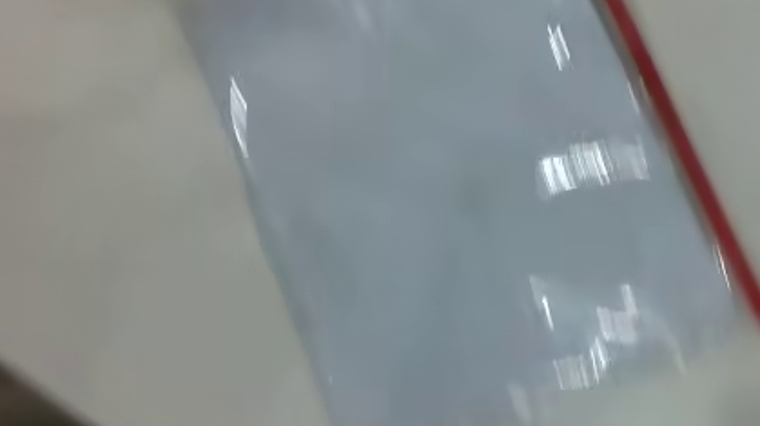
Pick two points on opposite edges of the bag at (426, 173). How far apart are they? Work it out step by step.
True size ≈ 22.4 cm
Edges: (266, 251), (654, 63)
Size in pixels = √((654 − 266)² + (251 − 63)²) = 431 px
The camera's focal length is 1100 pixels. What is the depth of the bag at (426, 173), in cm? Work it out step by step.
Depth = focal length × true size / size in pixels = 1100 × 22.4 / 431 = 57.2 cm
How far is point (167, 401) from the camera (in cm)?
57.4
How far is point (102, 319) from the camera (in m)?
0.588
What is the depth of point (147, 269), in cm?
58.9
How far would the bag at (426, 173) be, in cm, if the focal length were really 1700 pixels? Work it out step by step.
Depth = focal length × true size / size in pixels = 1700 × 22.4 / 431 = 88.4 cm
